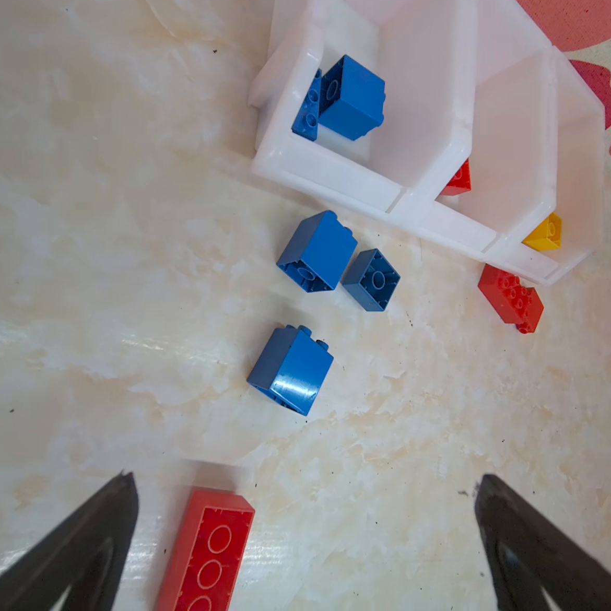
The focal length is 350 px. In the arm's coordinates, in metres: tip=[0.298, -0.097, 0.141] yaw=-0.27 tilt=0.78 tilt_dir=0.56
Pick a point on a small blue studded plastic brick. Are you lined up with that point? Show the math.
Small blue studded plastic brick: at (370, 281)
Going straight down, the gripper lands at: (184, 402)
Gap right in the image: about 0.125 m
Gap up in the image: about 0.070 m
Image right, in the arm's axes = (cos(yaw), sin(yaw)) = (cos(-0.27), sin(-0.27)) = (0.964, -0.267)
Image up, in the arm's axes = (-sin(yaw), cos(yaw)) = (0.267, 0.964)
Move = gap right * image right + gap up * image up = 0.125 * (0.964, -0.267) + 0.070 * (0.267, 0.964) = (0.139, 0.034) m
Target = tip + move = (0.298, -0.097) + (0.139, 0.034) = (0.437, -0.063) m
Length of the move = sqrt(0.139^2 + 0.034^2) = 0.143 m
Lined up (within 0.02 m)? 0.143 >= 0.02, so no
